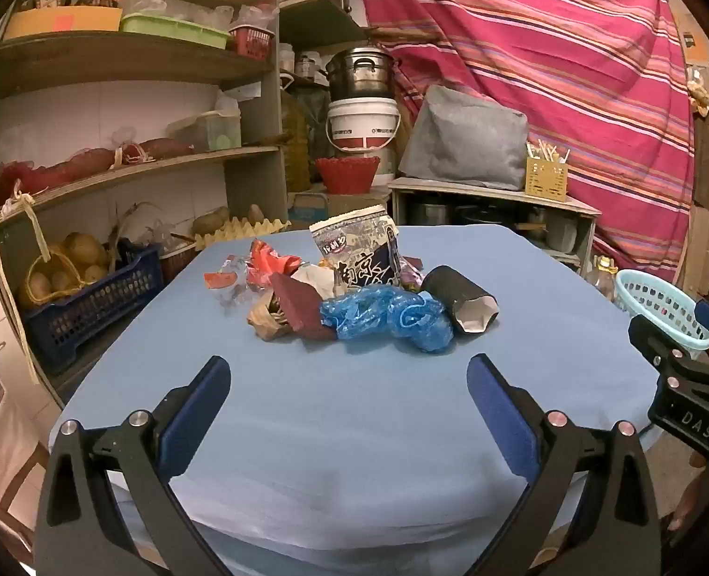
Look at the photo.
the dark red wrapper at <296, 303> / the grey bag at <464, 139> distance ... 901 millimetres
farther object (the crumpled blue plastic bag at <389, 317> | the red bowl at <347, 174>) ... the red bowl
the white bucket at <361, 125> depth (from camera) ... 1004 millimetres
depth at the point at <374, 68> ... 889 millimetres
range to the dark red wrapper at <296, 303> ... 285 millimetres
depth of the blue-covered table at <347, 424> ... 206 millimetres
